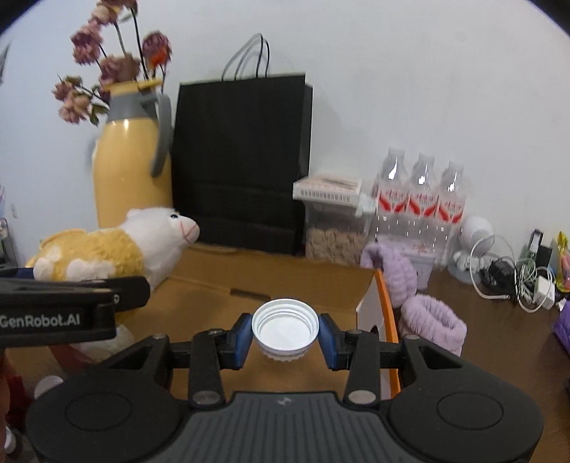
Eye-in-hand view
Estimate depth: the spot at 482,332.
(A) 30.2 cm
(B) 65.4 cm
(C) 14.0 cm
=> (A) 30.2 cm
Is the spot at 211,76 nearer to the camera than the spot at 455,364, or the other way round?
(A) the spot at 211,76
(B) the spot at 455,364
=> (B) the spot at 455,364
The spot at 457,167 — depth?
(A) 40.5 cm
(B) 73.0 cm
=> (A) 40.5 cm
distance from camera to the spot at 427,110?
(A) 40.1 cm
(B) 61.9 cm
(C) 25.9 cm
(D) 16.8 cm
=> (A) 40.1 cm
